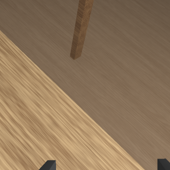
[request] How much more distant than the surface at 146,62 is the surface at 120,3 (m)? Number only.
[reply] 0.59
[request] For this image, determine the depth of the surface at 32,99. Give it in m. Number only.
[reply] 0.42
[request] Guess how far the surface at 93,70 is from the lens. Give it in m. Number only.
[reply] 1.77
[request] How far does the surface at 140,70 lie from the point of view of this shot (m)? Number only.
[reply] 1.90
